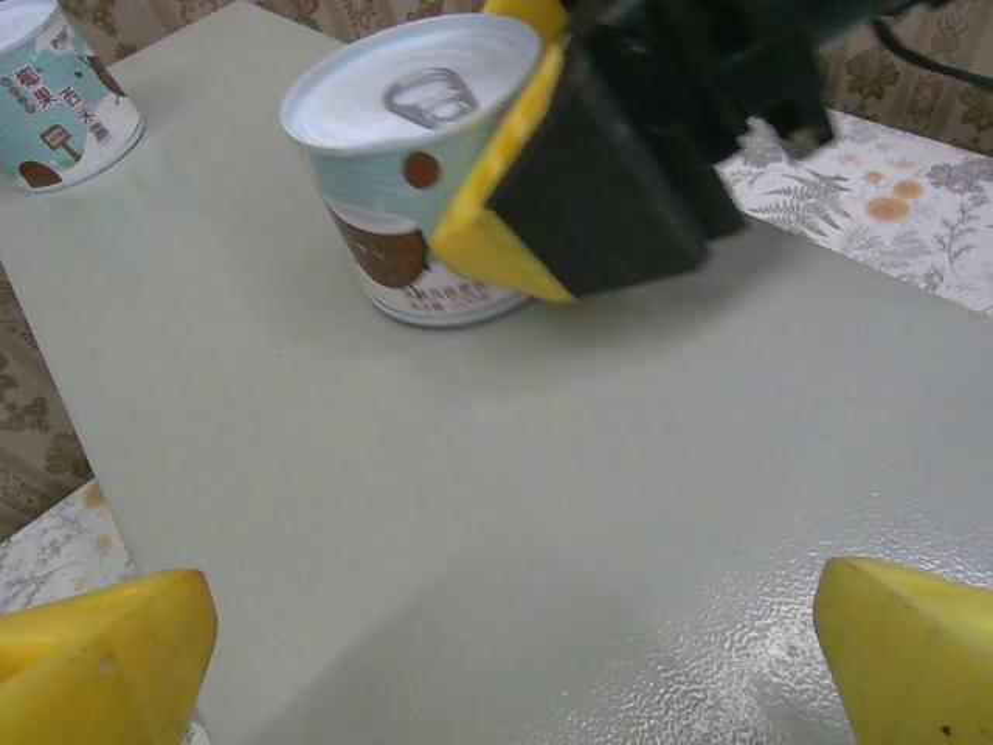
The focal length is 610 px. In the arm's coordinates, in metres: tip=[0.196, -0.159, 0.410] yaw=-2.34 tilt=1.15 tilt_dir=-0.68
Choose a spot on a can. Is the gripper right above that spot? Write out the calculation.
Can: pixel (407, 163)
Going straight down, the gripper lands at: (555, 669)
Offset right in the image ≈ -0.022 m
Offset up in the image ≈ 0.104 m
Image right, in the arm's axes = (cos(yaw), sin(yaw)) = (cos(-2.34), sin(-2.34)) = (-0.696, -0.718)
Image up, in the arm's axes = (-sin(yaw), cos(yaw)) = (0.718, -0.696)
Move = offset right × image right + offset up × image up = -0.022 × (-0.696, -0.718) + 0.104 × (0.718, -0.696) = (0.090, -0.057) m
New position = tip + move = (0.196, -0.159) + (0.090, -0.057) = (0.286, -0.216) m
Length of the move = √(0.090² + (-0.057)²) = 0.107 m
Lined up (within 0.02 m)? 0.107 ≥ 0.02, so no
